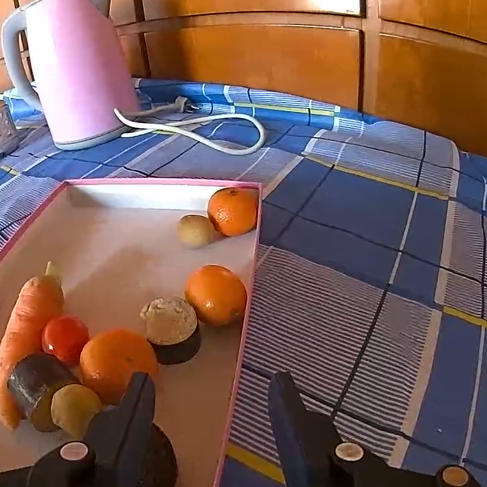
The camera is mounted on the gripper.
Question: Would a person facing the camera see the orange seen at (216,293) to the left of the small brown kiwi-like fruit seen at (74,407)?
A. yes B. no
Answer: A

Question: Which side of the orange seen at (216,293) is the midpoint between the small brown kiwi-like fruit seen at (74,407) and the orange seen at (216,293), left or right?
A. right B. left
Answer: B

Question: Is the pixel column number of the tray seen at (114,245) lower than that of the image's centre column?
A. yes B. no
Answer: A

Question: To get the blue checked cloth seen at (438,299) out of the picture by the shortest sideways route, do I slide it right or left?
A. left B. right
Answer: B

